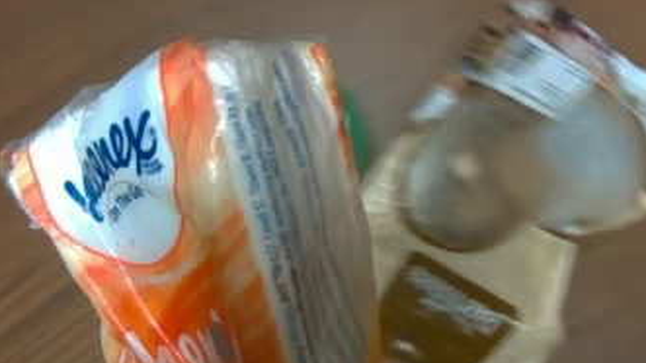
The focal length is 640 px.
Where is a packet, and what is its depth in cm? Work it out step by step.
Position in the image: (557, 147)
Endpoints: (395, 354), (627, 60)
Apparent size = √((627 - 395)² + (354 - 60)²) = 375 px
Real size ≈ 20.4 cm
Depth = focal length · real size / apparent size = 640 · 20.4 / 375 = 34.8 cm
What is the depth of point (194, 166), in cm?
7.9
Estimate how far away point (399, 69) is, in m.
0.393
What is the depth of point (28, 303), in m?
0.413
